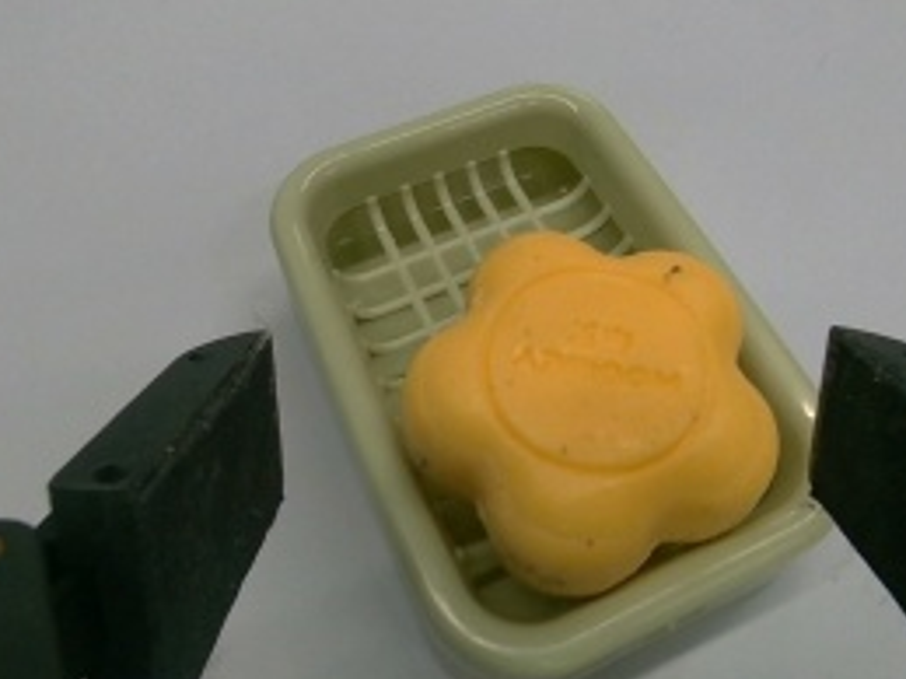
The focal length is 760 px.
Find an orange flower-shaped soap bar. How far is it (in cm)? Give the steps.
Position in the image: (589, 414)
Opposite edges: (428, 477), (740, 326)
Span in pixels = √((740 − 428)² + (477 − 326)²) = 347 px
Actual span ≈ 6.1 cm
Depth = focal length × actual span ÷ span in pixels = 760 × 6.1 ÷ 347 = 13.4 cm
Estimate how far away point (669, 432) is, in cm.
12.2
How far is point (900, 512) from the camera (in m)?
0.080
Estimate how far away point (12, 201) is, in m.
0.210
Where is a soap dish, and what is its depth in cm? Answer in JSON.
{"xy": [400, 204], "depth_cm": 18.5}
